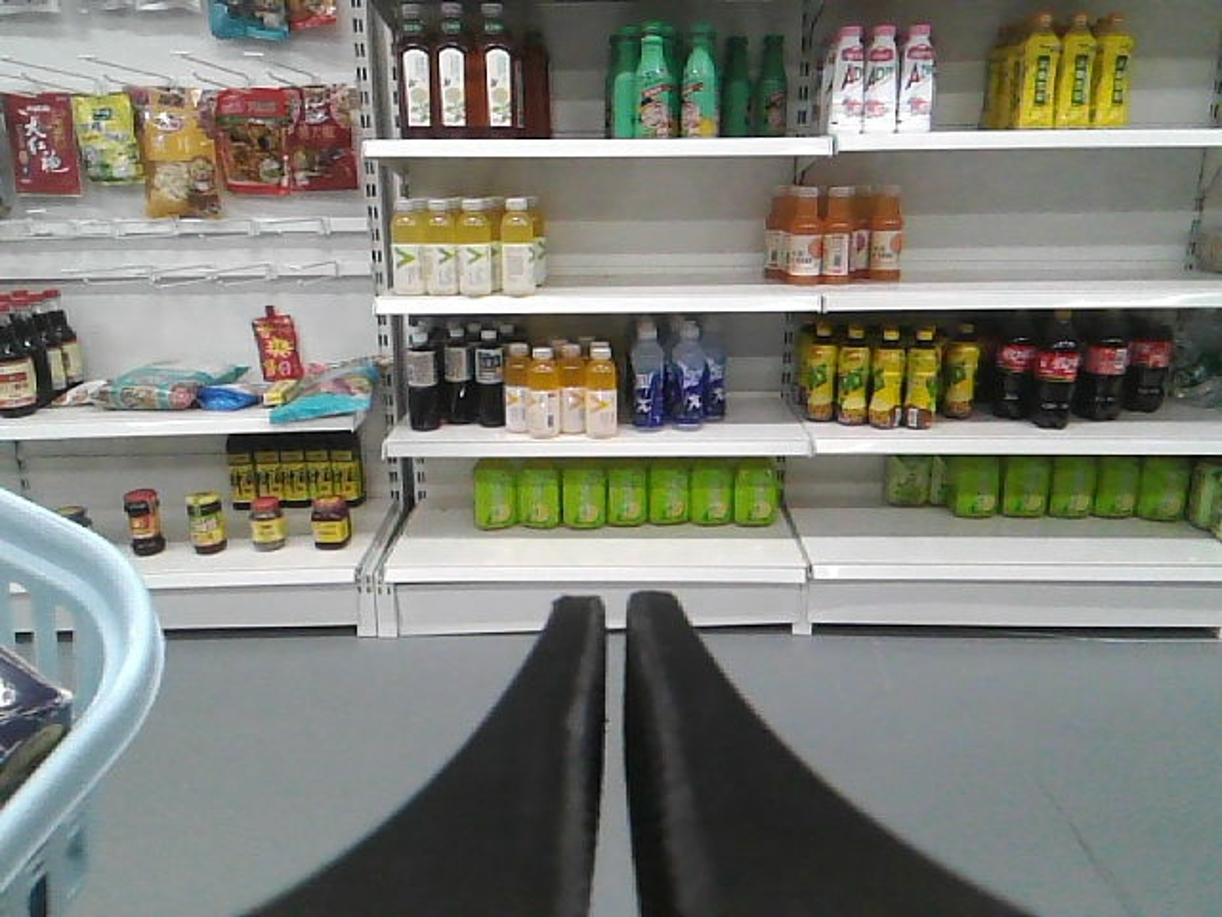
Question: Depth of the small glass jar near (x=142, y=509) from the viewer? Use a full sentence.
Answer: In this image, the depth of the small glass jar near (x=142, y=509) is roughly 203.4 centimeters.

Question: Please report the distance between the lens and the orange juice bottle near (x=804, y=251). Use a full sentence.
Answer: The camera is separated from the orange juice bottle near (x=804, y=251) by 193.5 centimeters.

